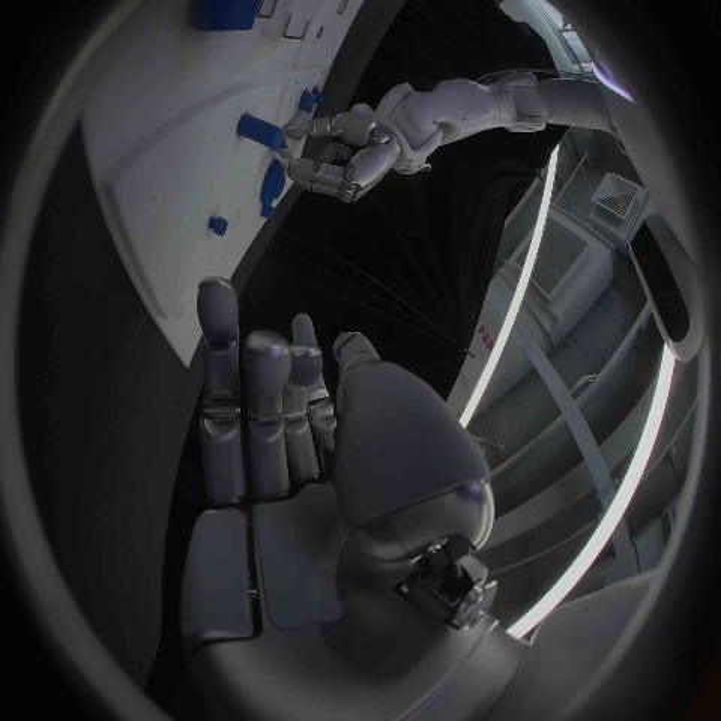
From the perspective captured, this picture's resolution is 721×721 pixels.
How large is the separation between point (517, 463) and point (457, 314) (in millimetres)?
2019

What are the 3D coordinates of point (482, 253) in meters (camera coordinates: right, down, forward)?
(0.838, -0.554, 1.105)

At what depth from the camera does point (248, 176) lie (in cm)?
17.4

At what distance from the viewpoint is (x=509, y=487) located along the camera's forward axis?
2.083 metres

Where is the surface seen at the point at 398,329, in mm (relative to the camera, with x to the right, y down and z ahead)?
(239, -126, 1091)

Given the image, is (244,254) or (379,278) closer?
(244,254)

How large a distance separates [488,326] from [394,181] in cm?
297.4

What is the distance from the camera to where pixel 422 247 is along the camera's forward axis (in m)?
0.929

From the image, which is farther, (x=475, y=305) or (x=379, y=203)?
(x=475, y=305)

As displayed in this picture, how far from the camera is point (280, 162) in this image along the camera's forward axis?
0.783ft

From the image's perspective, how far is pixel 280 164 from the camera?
9.41 inches

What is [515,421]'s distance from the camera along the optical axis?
84.93 inches

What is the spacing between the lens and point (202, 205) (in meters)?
0.114

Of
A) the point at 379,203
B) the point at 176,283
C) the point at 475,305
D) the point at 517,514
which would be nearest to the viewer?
the point at 176,283

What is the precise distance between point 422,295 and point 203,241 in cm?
106.2

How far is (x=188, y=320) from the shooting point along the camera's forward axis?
17.4cm

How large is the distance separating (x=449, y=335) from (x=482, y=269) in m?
0.441

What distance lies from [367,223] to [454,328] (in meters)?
0.820

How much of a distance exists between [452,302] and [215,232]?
4.146 ft

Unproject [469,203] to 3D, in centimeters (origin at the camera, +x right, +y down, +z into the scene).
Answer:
(63.0, -68.4, 88.7)

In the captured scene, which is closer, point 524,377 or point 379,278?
point 379,278

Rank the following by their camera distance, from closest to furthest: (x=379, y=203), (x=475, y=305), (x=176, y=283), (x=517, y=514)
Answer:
(x=176, y=283) < (x=379, y=203) < (x=475, y=305) < (x=517, y=514)

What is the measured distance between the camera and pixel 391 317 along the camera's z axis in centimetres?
105.3
